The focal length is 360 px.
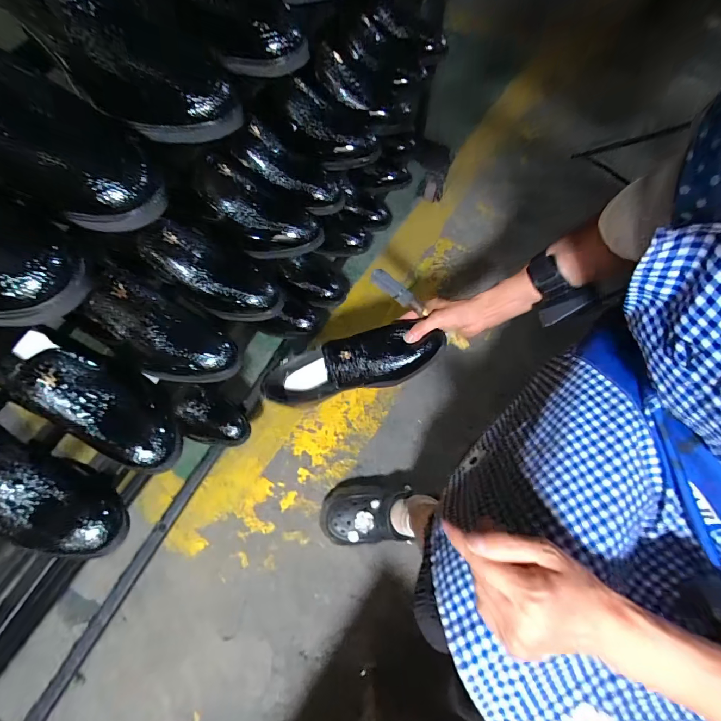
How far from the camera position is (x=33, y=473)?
1.246 feet

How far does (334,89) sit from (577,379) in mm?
586

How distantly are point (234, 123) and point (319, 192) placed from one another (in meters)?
0.272

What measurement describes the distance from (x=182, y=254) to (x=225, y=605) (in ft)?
2.105

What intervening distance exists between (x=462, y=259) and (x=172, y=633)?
41.61 inches

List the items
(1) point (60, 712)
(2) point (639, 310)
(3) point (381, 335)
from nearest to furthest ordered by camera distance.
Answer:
(2) point (639, 310), (3) point (381, 335), (1) point (60, 712)

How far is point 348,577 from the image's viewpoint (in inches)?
28.01

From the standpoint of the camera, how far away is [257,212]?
0.524 metres

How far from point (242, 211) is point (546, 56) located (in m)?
1.502

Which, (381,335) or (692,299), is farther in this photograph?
(381,335)

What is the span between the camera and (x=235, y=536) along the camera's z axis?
2.408 feet

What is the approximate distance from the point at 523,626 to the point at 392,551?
0.542 metres

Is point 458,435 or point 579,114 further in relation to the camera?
point 579,114

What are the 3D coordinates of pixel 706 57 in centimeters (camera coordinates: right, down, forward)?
(134.3, -117.4, 141.5)

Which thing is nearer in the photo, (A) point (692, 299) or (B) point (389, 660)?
(A) point (692, 299)

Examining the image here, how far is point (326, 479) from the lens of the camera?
77.2 centimetres

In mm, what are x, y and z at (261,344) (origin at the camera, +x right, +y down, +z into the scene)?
(-237, -38, 872)

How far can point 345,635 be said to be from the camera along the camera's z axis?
666 mm

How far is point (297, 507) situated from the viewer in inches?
29.51

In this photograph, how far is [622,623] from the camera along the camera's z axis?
23.9 centimetres

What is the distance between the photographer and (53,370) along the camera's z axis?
0.390m

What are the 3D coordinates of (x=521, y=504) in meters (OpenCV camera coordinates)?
(0.148, 0.133, 0.335)

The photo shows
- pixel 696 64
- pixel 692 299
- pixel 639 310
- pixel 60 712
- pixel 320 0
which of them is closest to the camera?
pixel 692 299
